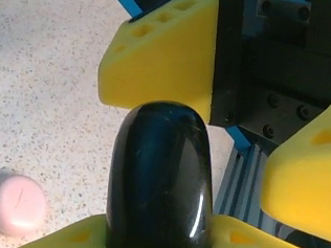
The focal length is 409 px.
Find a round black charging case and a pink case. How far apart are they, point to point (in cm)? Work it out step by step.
Round black charging case: pixel (159, 167), depth ≈ 7.2 cm
Pink case: pixel (16, 203), depth ≈ 31.4 cm
Difference across the image ≈ 13.0 cm
Depth difference = 31.4 - 7.2 = 24.2 cm
Total distance = √(difference across the image² + depth difference²) = √(13.0² + 24.2²) = 27.5 cm
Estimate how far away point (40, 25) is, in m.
0.487
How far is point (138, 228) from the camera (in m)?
0.068
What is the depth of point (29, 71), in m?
0.433
